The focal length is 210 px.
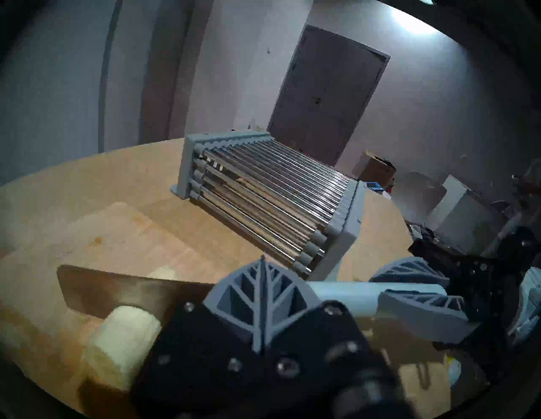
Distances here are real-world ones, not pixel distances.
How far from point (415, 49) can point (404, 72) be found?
0.455 metres

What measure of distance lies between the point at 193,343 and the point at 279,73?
4.091m

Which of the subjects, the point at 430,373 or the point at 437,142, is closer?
the point at 430,373

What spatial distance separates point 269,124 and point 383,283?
4317 millimetres

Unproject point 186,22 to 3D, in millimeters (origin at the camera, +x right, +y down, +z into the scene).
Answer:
(-626, -1463, 1362)

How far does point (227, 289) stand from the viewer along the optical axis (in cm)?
8.7

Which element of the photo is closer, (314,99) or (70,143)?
(70,143)

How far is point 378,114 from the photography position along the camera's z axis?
3331 mm

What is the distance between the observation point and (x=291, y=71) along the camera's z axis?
3.559 m

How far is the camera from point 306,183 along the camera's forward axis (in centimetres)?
27.9

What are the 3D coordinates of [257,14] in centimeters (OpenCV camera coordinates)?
(-8.1, -192.4, 174.6)

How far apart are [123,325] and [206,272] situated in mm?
89

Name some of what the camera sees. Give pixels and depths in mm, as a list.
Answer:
- knife [344,292]: 117 mm

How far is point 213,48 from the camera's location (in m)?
1.536

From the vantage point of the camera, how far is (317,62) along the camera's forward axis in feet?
10.997

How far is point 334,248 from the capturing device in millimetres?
204

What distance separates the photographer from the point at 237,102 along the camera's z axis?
2299mm

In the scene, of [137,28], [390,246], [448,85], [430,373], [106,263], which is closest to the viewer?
[106,263]
